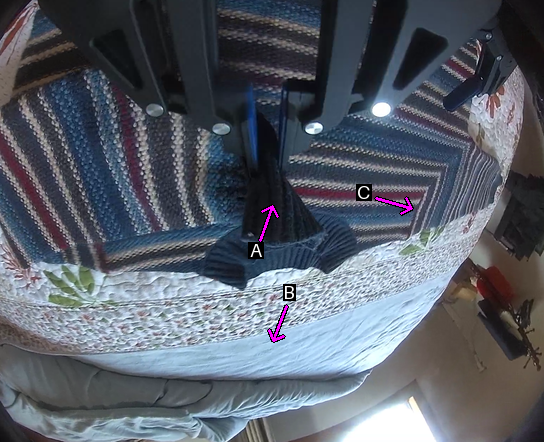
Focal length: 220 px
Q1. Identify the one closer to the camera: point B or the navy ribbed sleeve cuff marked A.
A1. the navy ribbed sleeve cuff marked A

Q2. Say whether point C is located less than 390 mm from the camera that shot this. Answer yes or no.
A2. yes

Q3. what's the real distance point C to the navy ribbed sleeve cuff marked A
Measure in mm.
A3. 262 mm

